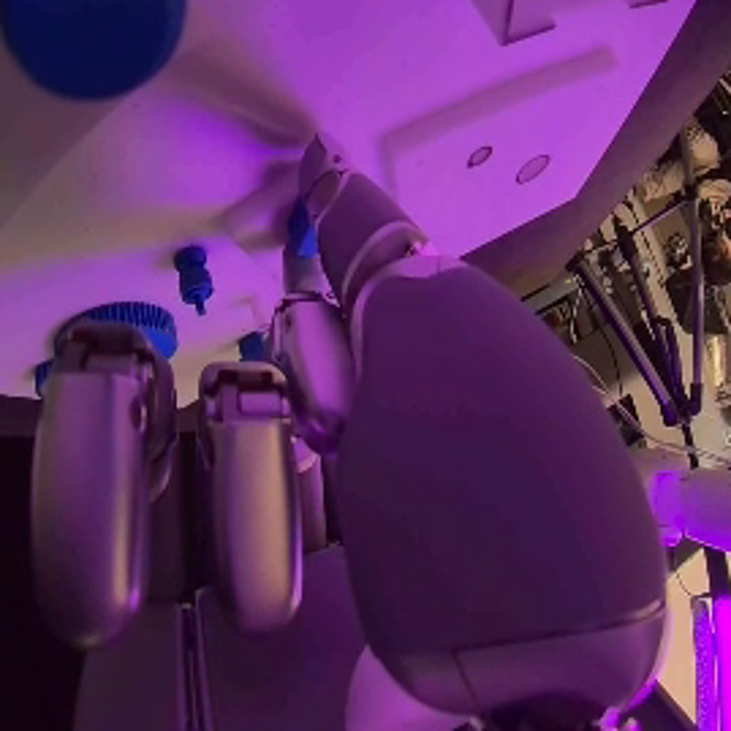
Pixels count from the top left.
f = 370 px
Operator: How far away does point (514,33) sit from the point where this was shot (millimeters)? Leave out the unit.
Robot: 76
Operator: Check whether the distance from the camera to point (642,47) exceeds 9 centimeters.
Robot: Yes
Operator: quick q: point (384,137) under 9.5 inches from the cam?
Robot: Yes
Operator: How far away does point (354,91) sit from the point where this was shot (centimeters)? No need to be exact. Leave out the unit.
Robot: 10
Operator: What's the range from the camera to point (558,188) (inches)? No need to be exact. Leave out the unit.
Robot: 9
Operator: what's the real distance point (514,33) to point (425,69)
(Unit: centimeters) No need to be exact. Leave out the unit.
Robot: 4
